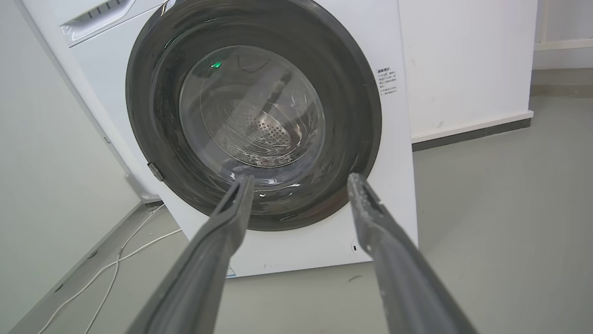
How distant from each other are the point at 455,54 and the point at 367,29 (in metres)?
0.726

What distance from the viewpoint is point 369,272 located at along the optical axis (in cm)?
68.3

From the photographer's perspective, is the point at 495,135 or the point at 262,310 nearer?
the point at 262,310

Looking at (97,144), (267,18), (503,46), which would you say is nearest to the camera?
(267,18)

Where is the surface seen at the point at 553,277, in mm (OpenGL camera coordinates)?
(589, -253, -515)

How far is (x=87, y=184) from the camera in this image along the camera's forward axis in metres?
1.140

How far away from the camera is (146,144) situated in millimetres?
509

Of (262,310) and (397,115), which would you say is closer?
(397,115)

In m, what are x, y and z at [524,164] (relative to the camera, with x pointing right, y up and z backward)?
(0.834, 0.009, -0.850)

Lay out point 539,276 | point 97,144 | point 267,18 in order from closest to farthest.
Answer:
point 267,18, point 539,276, point 97,144

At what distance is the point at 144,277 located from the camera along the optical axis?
3.134ft

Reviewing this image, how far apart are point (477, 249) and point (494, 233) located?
80 millimetres

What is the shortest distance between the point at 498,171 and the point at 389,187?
0.622 meters

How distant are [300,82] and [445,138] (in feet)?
3.012

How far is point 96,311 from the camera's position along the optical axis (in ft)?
2.798

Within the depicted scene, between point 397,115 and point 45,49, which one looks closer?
point 397,115

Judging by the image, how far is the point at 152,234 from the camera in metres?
1.221

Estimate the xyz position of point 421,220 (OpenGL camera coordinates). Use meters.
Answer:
(0.406, -0.175, -0.778)

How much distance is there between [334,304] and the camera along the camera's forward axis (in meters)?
0.630

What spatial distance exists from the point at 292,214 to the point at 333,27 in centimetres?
38.4

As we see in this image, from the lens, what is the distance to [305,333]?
1.876 feet

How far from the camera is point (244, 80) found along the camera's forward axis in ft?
1.561

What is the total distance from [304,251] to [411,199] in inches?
12.47
